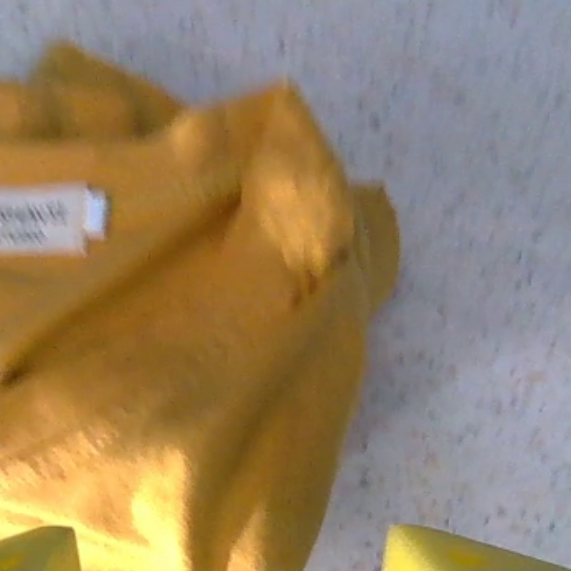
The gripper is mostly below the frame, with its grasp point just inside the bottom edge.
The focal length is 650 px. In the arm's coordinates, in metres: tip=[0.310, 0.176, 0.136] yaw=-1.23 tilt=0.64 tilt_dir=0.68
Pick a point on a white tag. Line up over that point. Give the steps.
White tag: at (50, 220)
Spot straight below the gripper: (280, 511)
Error right in the image ≈ -0.058 m
Error up in the image ≈ 0.068 m
Image right, in the arm's axes = (cos(yaw), sin(yaw)) = (cos(-1.23), sin(-1.23)) = (0.334, -0.942)
Image up, in the arm's axes = (-sin(yaw), cos(yaw)) = (0.942, 0.334)
Move = error right × image right + error up × image up = -0.058 × (0.334, -0.942) + 0.068 × (0.942, 0.334) = (0.045, 0.077) m
New position = tip + move = (0.310, 0.176) + (0.045, 0.077) = (0.355, 0.253) m
Distance to move = √(0.045² + 0.077²) = 0.089 m
Lined up already (within 0.02 m)? 0.089 ≥ 0.02, so no
